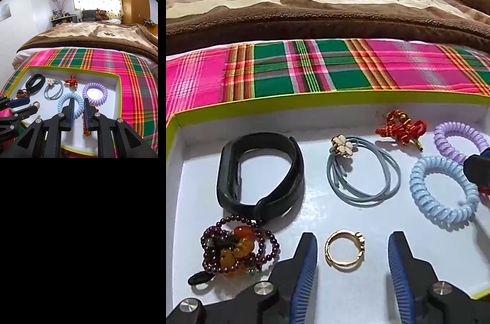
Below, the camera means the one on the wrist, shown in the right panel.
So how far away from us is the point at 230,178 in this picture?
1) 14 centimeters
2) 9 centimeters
1
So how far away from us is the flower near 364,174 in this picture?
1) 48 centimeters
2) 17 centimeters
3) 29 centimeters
2
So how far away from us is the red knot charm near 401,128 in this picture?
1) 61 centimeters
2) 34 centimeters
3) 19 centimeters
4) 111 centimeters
3
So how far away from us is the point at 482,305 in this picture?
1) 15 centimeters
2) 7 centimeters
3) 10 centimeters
2
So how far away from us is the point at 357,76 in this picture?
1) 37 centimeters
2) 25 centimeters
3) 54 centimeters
2
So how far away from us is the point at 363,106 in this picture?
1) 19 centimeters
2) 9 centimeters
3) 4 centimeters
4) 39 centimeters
1
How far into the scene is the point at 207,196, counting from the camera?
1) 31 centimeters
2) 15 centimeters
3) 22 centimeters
2
